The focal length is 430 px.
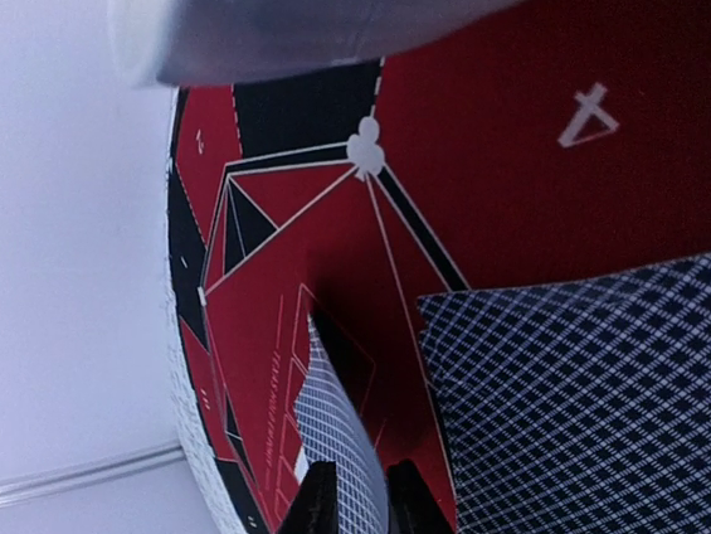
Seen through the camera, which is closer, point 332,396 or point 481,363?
point 481,363

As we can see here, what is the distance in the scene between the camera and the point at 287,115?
0.14 metres

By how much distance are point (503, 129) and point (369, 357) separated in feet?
0.25

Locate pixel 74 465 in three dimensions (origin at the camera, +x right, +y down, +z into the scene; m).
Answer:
(-0.452, 0.322, 0.540)

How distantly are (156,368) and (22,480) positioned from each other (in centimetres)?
35.1

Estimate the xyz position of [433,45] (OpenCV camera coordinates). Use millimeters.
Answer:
(17, -48, 85)

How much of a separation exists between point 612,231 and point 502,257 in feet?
0.08

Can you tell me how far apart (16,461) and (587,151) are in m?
0.74

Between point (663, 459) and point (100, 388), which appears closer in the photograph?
point (663, 459)

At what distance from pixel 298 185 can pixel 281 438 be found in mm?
131

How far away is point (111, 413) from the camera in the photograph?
50.7 centimetres

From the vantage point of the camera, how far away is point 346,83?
113 millimetres

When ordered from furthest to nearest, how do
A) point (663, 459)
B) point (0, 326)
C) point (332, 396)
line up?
point (0, 326) → point (332, 396) → point (663, 459)

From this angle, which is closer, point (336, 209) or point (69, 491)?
point (336, 209)

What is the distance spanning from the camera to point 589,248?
6.6cm

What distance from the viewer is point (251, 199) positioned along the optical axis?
0.590 ft

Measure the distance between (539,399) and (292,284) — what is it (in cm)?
10.5

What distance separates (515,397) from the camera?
81mm

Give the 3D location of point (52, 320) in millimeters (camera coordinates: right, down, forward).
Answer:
(-308, 56, 359)

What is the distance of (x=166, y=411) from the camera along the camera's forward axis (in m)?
0.58

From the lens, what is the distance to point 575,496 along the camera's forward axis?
0.07 m

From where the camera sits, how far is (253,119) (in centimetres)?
16.5

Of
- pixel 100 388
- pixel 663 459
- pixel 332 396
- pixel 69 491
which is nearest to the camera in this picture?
pixel 663 459
